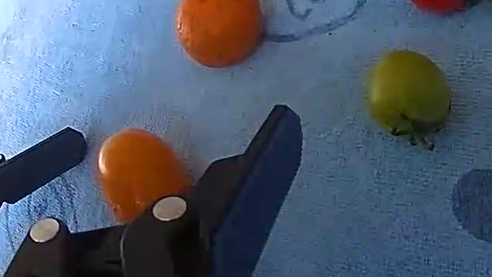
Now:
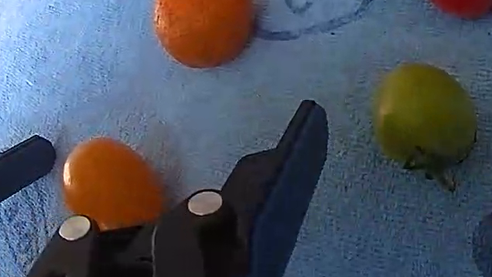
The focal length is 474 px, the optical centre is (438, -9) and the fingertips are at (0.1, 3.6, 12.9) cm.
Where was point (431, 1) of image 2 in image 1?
[412, 2]
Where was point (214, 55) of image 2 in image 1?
[229, 57]
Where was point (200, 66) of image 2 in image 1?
[217, 66]
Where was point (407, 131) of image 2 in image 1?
[393, 108]
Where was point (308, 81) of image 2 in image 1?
[309, 75]
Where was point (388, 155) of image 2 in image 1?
[379, 128]
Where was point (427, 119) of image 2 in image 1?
[410, 97]
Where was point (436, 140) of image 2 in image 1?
[417, 113]
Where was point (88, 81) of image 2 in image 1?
[114, 86]
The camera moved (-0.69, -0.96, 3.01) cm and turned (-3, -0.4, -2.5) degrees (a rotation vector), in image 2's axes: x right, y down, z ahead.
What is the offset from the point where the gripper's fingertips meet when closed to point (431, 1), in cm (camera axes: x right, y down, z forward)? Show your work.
Match in image 1: (412, 2)
Lens distortion: small
Corrected for the turn = (412, 2) rotated by (3, 0.4, 2.5) degrees = (415, -24)
Disparity in y = -24 - 1 = -25 px
Pixels from centre = -24 - (-9) = -15 px
Depth = (focal length * move down - pixels from centre * move ahead) / disparity = (474 * (-0.96) - (-15) * 3.01) / (-25) = (-455.04 - (-45.15)) / (-25) = -409.89 / (-25) = 16.4 cm
Right of the camera = (x - centre x) * depth / focal length = (431 - 438) * 16.4 / 474 = -0.2 cm
Down from the camera = (y - centre y) * depth / focal length = (1 - (-9)) * 16.4 / 474 = 0.3 cm
From the fingertips = (right, down, depth) - fingertips = (-0.2, 0.3, 16.4) - (0.1, 3.6, 12.9) = (-0.3, -3.3, 3.5) cm
Would closing now pinch that exact spot? no
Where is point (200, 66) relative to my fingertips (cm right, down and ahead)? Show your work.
Match in image 1: (217, 66)
Lens distortion: significant, but it mostly cancels in the depth
Corrected for the turn = (217, 66) rotated by (3, 0.4, 2.5) degrees = (220, 31)
Disparity in y = 31 - 66 = -35 px
Pixels from centre = 31 - (-9) = 40 px
Depth = (focal length * move down - pixels from centre * move ahead) / disparity = (474 * (-0.96) - 40 * 3.01) / (-35) = (-455.04 - 120.4) / (-35) = -575.44 / (-35) = 16.4 cm
Right of the camera ~ -9.2 cm
Down from the camera ~ 2.9 cm
From the fingertips = (right, down, depth) - fingertips = (-9.2, 2.9, 16.4) - (0.1, 3.6, 12.9) = (-9.3, -0.7, 3.5) cm
Would closing now pinch that exact spot? no
